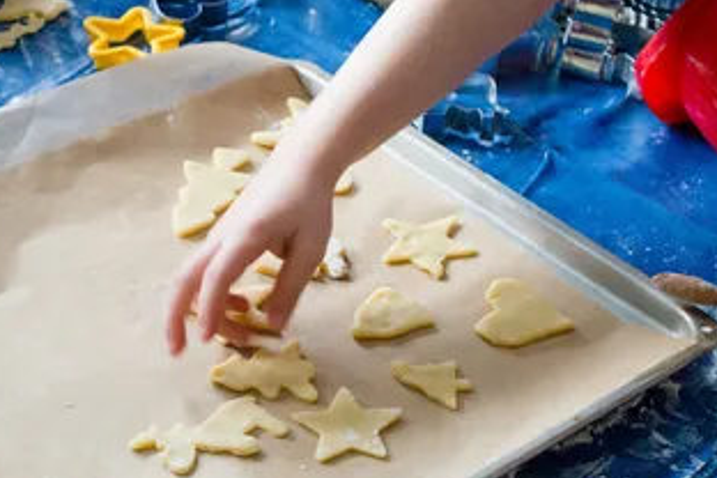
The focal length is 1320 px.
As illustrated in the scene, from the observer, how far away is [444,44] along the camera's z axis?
939 mm

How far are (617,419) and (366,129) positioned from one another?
262 mm

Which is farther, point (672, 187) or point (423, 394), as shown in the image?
point (672, 187)

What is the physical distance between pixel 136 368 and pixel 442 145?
380mm

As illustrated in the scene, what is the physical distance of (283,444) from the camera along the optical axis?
0.82m

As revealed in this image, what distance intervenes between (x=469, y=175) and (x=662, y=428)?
0.25 m

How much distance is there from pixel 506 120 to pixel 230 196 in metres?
0.31

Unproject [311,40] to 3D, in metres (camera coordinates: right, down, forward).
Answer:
(-0.05, -0.19, 1.29)

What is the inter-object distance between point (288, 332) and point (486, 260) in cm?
17

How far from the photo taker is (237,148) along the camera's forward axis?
3.52ft

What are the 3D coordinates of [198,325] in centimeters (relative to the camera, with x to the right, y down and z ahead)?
(-10, 6, 86)

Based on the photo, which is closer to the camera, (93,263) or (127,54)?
(93,263)

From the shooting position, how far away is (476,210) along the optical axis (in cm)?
103

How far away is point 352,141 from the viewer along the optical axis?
894 millimetres

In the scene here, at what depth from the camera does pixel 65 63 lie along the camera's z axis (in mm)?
1212

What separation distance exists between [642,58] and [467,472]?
1.75ft

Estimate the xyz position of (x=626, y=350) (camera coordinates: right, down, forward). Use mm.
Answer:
(184, 77, 926)

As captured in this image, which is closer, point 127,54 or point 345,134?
point 345,134

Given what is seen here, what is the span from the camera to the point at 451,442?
0.84 meters

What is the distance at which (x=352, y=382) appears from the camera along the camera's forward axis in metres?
0.89

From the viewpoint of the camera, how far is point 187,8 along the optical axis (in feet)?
4.20
